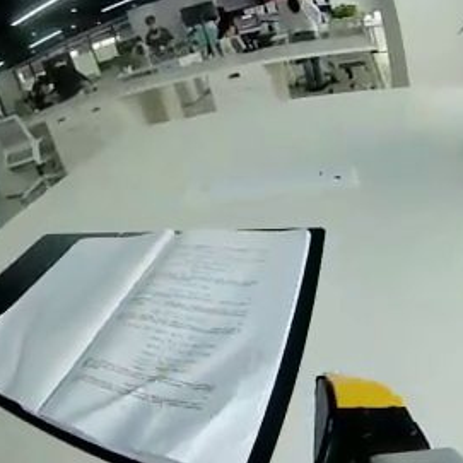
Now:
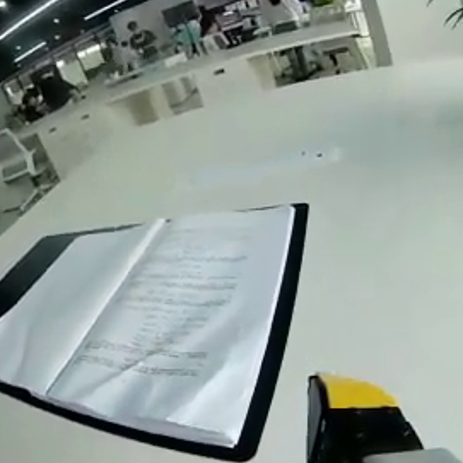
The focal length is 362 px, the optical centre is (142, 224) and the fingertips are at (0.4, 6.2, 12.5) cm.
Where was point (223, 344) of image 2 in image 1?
[232, 376]
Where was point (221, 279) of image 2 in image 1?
[231, 304]
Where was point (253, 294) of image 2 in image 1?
[265, 324]
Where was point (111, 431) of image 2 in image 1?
[107, 459]
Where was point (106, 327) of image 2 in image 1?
[106, 345]
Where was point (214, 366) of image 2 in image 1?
[220, 401]
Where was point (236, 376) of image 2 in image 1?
[242, 415]
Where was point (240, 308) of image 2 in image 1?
[250, 338]
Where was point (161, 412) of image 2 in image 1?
[161, 446]
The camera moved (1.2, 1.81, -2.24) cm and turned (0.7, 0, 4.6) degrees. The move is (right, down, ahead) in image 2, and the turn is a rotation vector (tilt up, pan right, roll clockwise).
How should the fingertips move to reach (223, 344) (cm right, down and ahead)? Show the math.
Same point in image 1: (232, 376)
Lens distortion: too large to triangulate
Depth ≈ 27.6 cm
Right of the camera ≈ 6.6 cm
Down from the camera ≈ 9.7 cm
Offset = (right, down, depth) − fingertips = (6.6, 9.7, 27.6) − (0.4, 6.2, 12.5) = (6.2, 3.5, 15.1) cm
Between the fingers? no
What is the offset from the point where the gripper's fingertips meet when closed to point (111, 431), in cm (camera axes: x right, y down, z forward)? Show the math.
Same point in image 1: (107, 459)
Lens distortion: too large to triangulate
Depth ≈ 25.4 cm
Right of the camera ≈ -2.4 cm
Down from the camera ≈ 16.5 cm
Offset = (right, down, depth) − fingertips = (-2.4, 16.5, 25.4) − (0.4, 6.2, 12.5) = (-2.8, 10.3, 12.9) cm
Between the fingers? no
